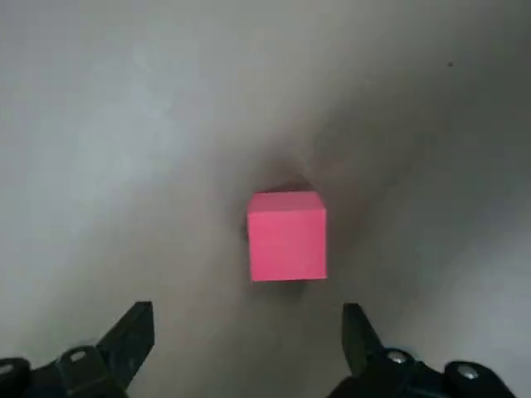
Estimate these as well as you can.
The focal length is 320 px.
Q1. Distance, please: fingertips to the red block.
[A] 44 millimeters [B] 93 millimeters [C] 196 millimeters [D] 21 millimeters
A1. [B] 93 millimeters

